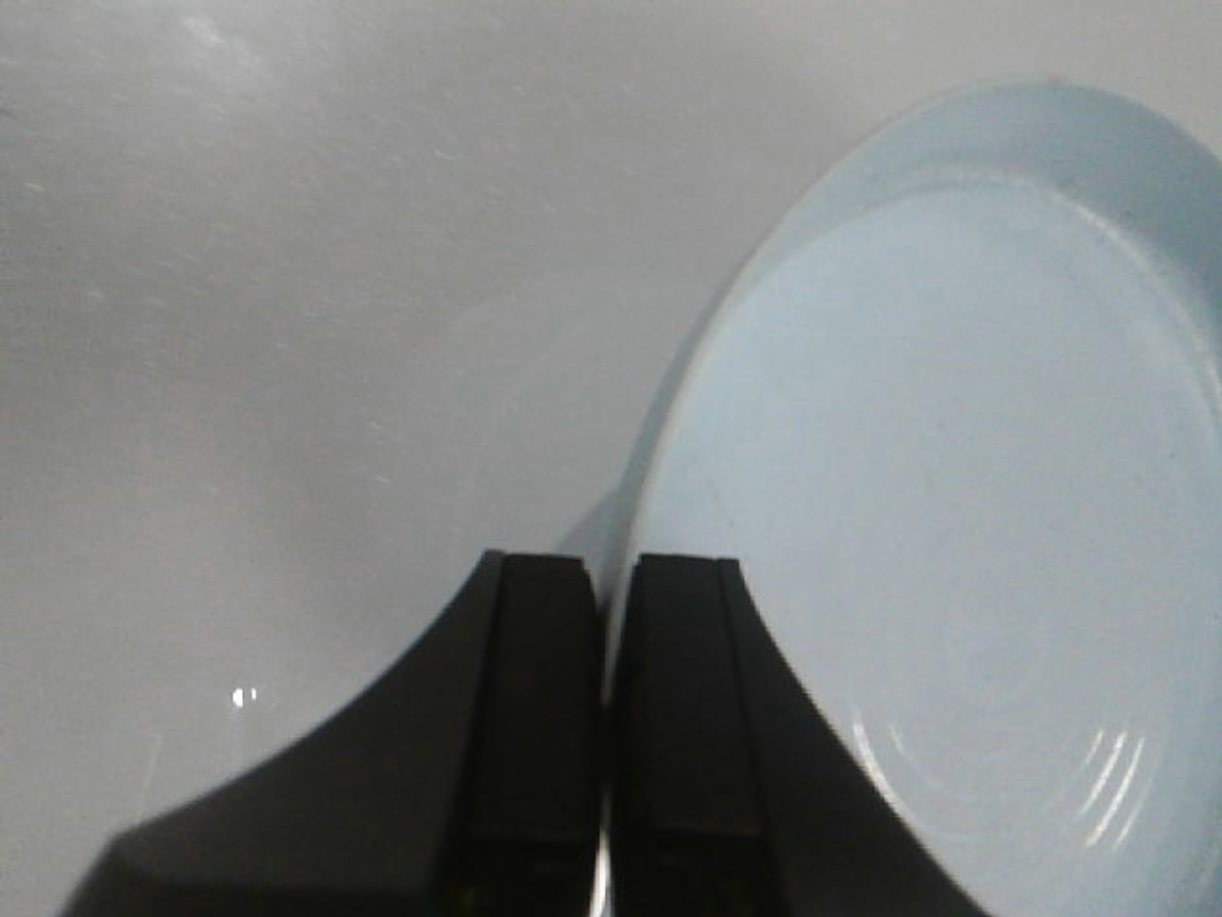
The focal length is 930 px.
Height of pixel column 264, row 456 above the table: 0 mm
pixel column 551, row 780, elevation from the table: 131 mm
